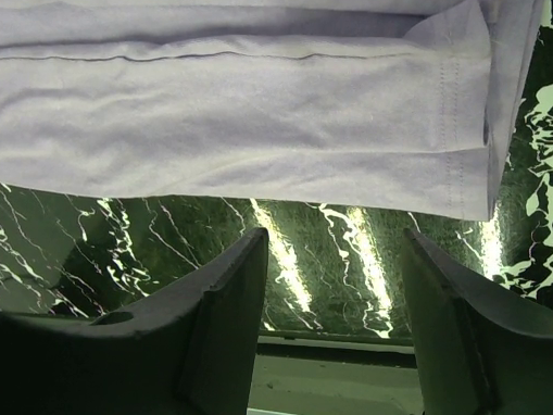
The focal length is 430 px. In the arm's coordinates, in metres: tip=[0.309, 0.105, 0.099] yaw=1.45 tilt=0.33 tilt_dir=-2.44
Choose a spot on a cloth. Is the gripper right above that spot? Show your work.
Cloth: pixel (337, 60)
Where the gripper would land: (373, 126)
Offset right in the image ~ -0.018 m
Offset up in the image ~ 0.032 m
Image right, in the arm's axes = (cos(yaw), sin(yaw)) = (cos(1.45), sin(1.45)) = (0.121, 0.993)
Image up, in the arm's axes = (-sin(yaw), cos(yaw)) = (-0.993, 0.121)
Move = offset right * image right + offset up * image up = -0.018 * (0.121, 0.993) + 0.032 * (-0.993, 0.121) = (-0.034, -0.014) m
New position = tip + move = (0.309, 0.105) + (-0.034, -0.014) = (0.275, 0.091) m
Distance to move = sqrt((-0.034)**2 + (-0.014)**2) = 0.037 m
Lined up (within 0.02 m)? 0.037 >= 0.02, so no
